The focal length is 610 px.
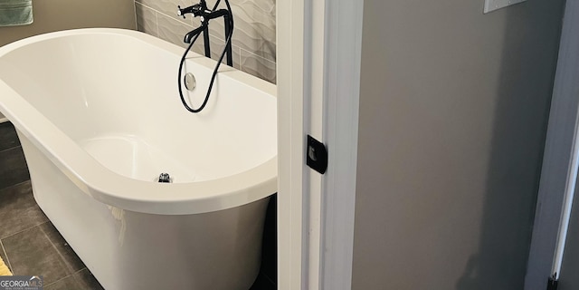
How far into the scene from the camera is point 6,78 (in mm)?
2697

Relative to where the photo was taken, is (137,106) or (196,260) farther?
(137,106)

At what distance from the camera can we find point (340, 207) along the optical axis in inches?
41.1

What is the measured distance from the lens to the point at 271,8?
2.48 meters

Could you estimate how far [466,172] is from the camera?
1.33 m

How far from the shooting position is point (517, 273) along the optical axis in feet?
5.66

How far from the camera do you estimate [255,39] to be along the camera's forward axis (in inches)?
103

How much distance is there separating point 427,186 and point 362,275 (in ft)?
0.73

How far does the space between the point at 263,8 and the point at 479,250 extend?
1429 mm

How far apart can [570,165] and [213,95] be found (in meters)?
1.41

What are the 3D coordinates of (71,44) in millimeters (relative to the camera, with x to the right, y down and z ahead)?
(-1059, -485, 2969)

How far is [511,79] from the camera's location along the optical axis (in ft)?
4.38

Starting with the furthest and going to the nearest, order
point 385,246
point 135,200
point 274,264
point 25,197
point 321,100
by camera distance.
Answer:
point 25,197 → point 274,264 → point 135,200 → point 385,246 → point 321,100

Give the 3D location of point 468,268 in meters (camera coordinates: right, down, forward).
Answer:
(0.44, 0.30, 1.50)

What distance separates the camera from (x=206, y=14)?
2428mm

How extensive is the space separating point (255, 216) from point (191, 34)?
2.91 ft

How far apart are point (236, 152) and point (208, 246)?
0.68 metres

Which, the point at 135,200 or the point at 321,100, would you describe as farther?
the point at 135,200

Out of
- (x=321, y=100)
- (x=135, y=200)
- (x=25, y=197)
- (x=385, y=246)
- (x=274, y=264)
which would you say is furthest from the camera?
(x=25, y=197)

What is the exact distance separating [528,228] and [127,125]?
2005 millimetres

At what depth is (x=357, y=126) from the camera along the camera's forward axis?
101cm

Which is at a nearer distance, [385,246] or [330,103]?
[330,103]

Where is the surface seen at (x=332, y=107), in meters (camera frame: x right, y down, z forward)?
(0.07, -0.06, 0.95)
